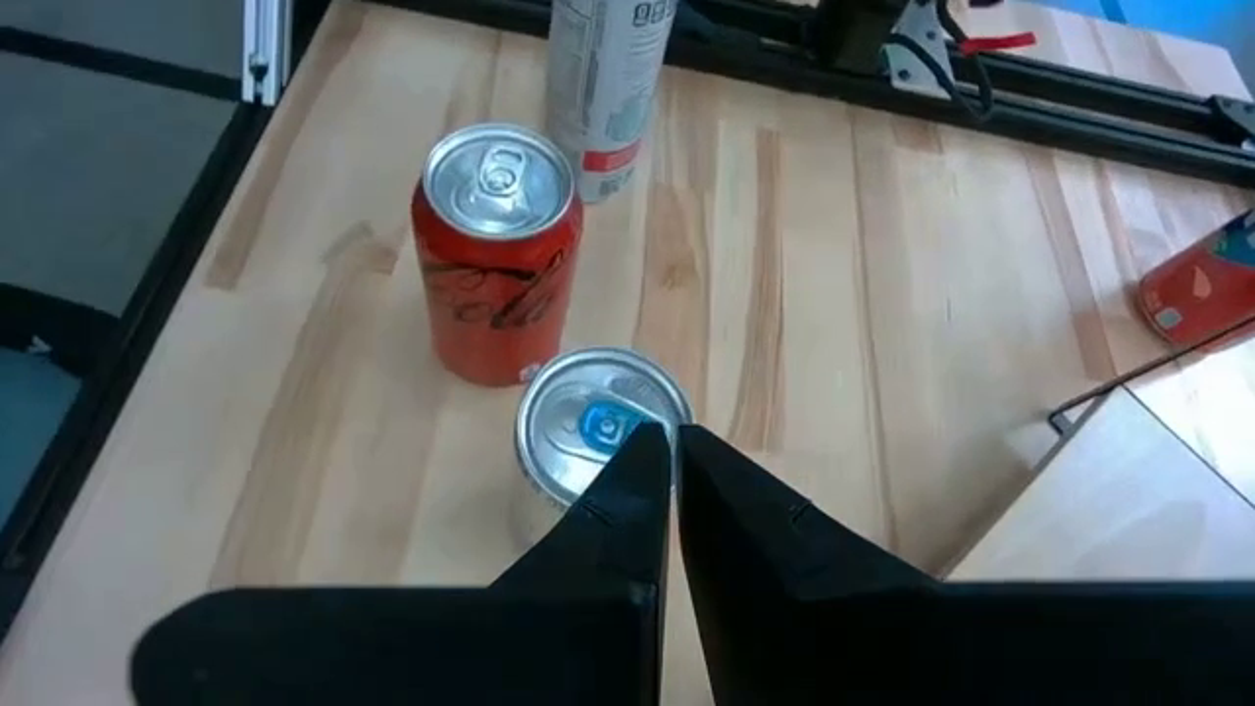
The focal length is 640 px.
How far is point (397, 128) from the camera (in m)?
0.394
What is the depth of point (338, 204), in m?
0.361
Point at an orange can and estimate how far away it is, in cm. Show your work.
Pixel: (1197, 293)
Edge pixels: (1190, 248), (1245, 338)
Apparent size = √((1245 − 1190)² + (338 − 248)²) = 105 px
Physical size ≈ 6.3 cm
Distance from the camera = focal length × physical size / apparent size = 640 × 6.3 / 105 = 38.4 cm
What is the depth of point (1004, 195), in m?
0.458
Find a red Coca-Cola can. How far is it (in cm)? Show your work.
Pixel: (495, 206)
Edge pixels: (418, 254), (575, 254)
Apparent size = 575 − 418 = 157 px
Physical size ≈ 5.8 cm
Distance from the camera = focal length × physical size / apparent size = 640 × 5.8 / 157 = 23.6 cm
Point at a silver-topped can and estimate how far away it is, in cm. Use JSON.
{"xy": [602, 391], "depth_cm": 18.8}
